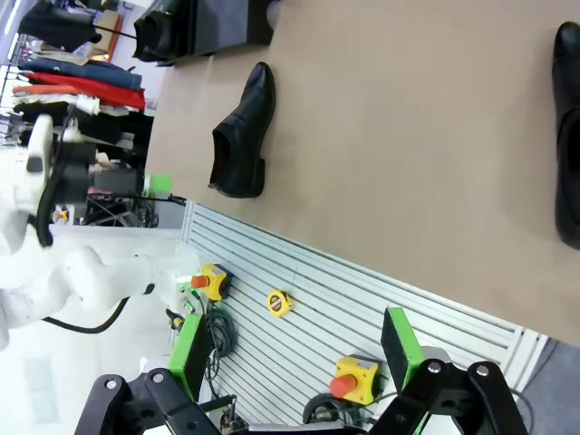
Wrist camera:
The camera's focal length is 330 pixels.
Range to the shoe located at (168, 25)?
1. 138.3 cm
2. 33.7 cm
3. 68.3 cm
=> 3.
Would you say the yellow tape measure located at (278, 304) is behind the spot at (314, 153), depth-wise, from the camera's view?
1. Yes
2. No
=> 1.
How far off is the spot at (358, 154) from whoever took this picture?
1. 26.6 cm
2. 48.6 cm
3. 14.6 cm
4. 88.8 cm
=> 2.
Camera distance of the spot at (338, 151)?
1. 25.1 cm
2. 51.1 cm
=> 2.
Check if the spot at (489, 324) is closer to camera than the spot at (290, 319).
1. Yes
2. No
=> 1.
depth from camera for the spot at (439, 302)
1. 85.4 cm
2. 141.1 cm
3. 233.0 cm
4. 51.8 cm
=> 4.
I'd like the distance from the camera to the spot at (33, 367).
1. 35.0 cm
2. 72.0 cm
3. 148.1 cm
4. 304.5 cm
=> 3.
